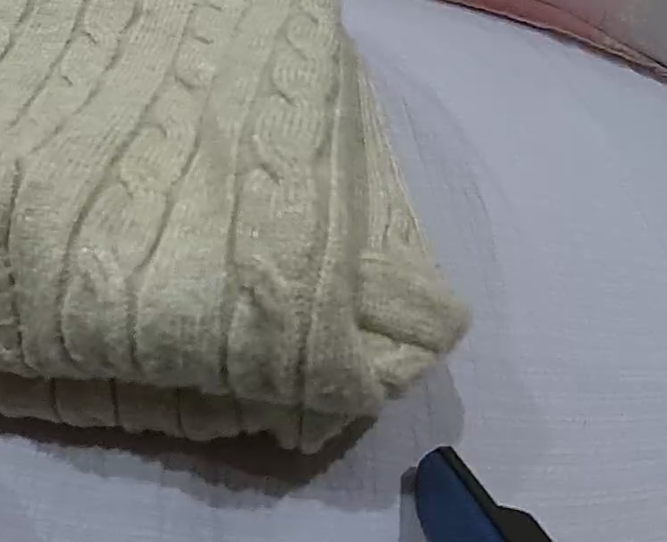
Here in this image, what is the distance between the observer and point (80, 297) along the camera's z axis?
3.11 inches

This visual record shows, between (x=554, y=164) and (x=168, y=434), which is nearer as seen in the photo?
(x=168, y=434)

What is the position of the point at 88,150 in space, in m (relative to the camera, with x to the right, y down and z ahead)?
(-0.043, -0.022, 0.090)

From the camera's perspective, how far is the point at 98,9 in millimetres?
118

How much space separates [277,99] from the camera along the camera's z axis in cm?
10.4

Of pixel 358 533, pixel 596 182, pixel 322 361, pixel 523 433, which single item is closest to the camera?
pixel 322 361

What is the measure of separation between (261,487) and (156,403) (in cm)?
2.9

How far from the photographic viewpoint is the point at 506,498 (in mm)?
118

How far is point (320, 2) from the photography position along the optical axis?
129 millimetres

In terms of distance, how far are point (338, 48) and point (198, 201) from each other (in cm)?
5.5

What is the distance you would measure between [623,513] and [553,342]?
53mm

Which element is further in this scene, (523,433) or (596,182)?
(596,182)

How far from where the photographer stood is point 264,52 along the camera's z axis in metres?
0.113

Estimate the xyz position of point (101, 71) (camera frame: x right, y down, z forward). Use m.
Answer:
(-0.048, -0.045, 0.107)

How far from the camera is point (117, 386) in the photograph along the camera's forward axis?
9.7 cm

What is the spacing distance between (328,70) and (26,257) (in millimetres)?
71

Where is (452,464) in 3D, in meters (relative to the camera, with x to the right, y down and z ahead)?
(0.025, 0.037, 0.103)

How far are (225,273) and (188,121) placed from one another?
3.5 centimetres

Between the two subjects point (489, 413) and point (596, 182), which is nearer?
point (489, 413)

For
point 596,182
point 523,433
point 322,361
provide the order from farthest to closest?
1. point 596,182
2. point 523,433
3. point 322,361

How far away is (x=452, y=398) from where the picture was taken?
0.434 ft

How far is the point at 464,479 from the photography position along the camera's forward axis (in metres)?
0.098

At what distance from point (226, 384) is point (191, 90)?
5.9cm
